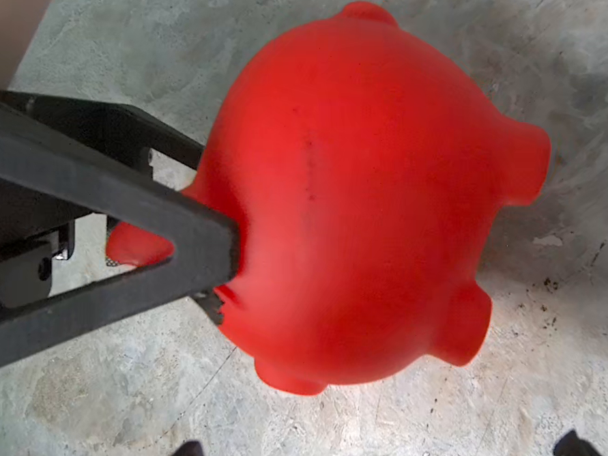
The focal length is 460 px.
Question: Depth to the point at (280, 158), please.
Answer: 12.4 cm

Question: what is distance between the point at (446, 143) and the point at (213, 438)
Answer: 20.5 cm

Question: Could you tell me how far apart the point at (274, 424) and the point at (280, 158) really are?
Answer: 16.0 cm

Question: What's the depth of the point at (274, 424) in this frame?
Answer: 24.1 cm

Question: Find the depth of the point at (446, 143).
Answer: 12.2 cm

Question: Depth estimate for the point at (153, 253), please.
Answer: 13.2 cm

